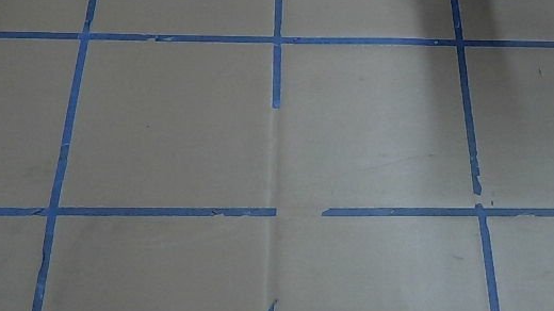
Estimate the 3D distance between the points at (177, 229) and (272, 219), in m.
0.107
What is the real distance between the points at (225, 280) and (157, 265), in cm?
7.7
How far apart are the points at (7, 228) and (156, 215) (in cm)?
16.4
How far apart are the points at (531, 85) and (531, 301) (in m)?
0.278
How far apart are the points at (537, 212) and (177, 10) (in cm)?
52.6
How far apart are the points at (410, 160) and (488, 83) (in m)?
0.153
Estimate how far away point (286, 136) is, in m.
0.901
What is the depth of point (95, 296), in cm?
79.7
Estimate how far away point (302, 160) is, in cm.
88.8
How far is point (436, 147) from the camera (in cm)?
90.3
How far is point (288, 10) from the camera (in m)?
0.992
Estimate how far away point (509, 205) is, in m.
0.869
